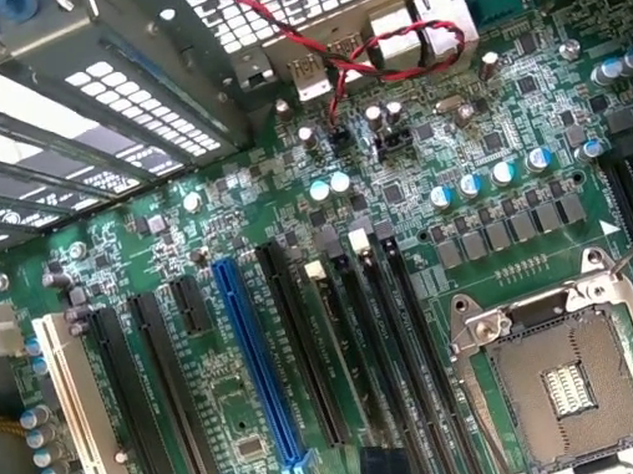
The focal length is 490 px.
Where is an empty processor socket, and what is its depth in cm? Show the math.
Location: (563, 390)
Edges: (544, 322), (594, 459)
Size in the image = √((594 − 544)² + (459 − 322)²) = 146 px
Real size ≈ 5.9 cm
Depth = focal length × real size ÷ size in the image = 490 × 5.9 ÷ 146 = 19.8 cm
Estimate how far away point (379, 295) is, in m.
0.204
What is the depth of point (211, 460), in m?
0.214
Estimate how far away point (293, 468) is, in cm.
20.0
